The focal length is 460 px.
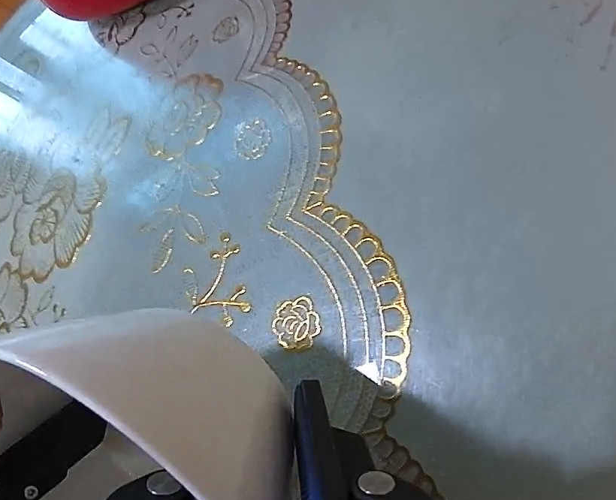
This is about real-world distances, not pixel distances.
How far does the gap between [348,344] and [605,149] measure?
0.13 metres

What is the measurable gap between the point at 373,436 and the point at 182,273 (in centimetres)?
12.4

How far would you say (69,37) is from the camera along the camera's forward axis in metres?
0.39

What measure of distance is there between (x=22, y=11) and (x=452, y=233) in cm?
70.0

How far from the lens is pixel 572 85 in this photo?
0.547 ft

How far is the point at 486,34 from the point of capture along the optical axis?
0.628 feet

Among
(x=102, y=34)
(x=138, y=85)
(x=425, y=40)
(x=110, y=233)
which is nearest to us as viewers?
(x=425, y=40)

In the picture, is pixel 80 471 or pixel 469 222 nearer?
pixel 80 471

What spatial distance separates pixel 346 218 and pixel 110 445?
132 mm

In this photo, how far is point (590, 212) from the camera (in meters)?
0.15

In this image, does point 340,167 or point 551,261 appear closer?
point 551,261

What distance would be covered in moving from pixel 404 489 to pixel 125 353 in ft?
0.21

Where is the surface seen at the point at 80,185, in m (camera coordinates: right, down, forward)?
(-0.158, -0.047, 0.292)

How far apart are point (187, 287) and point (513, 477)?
0.17 meters

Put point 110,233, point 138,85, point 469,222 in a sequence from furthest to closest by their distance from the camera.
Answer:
point 138,85
point 110,233
point 469,222

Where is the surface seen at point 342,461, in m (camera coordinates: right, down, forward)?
(0.008, 0.044, 0.088)

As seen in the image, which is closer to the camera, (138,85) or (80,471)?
(80,471)

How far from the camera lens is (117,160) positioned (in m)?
0.28

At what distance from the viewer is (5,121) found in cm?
40.4

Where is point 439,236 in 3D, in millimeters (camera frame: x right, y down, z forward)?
(52, -5, 176)

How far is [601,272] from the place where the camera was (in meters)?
0.14

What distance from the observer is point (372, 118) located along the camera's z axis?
205 mm

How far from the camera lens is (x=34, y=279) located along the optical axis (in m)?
0.28
